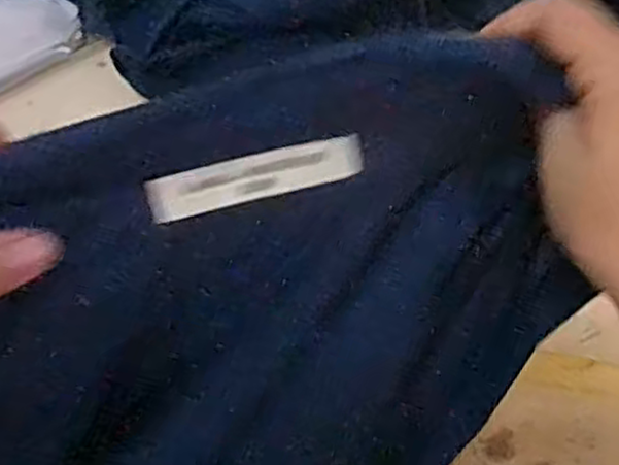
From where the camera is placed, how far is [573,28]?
0.808 feet

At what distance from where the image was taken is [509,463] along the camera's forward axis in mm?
444

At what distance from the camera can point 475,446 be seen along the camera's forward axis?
45.3cm

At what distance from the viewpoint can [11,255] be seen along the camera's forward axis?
0.231 meters

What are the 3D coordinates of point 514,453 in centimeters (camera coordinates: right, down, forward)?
(12.3, 13.3, 44.5)

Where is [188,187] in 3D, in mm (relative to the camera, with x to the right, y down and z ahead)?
(-39, -15, 261)

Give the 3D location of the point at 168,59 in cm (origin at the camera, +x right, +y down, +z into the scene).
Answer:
(-11.3, -14.0, 63.9)

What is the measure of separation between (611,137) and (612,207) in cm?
2.3

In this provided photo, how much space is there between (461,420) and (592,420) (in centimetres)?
16.1

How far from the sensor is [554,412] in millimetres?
459

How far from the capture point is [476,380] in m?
0.334

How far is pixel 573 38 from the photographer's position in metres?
0.245

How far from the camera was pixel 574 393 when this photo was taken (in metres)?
0.466

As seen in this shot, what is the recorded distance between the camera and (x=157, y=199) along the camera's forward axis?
0.259 m

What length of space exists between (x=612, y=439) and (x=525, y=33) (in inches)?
11.59
